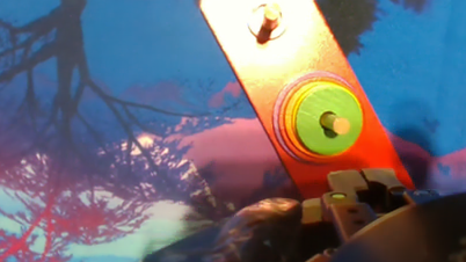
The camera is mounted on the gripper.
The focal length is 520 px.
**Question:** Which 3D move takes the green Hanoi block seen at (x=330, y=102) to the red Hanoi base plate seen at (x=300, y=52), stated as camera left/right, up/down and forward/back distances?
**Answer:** 13 millimeters left, then 26 millimeters up, then 38 millimeters forward

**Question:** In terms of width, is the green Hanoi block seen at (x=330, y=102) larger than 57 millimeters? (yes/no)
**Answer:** no

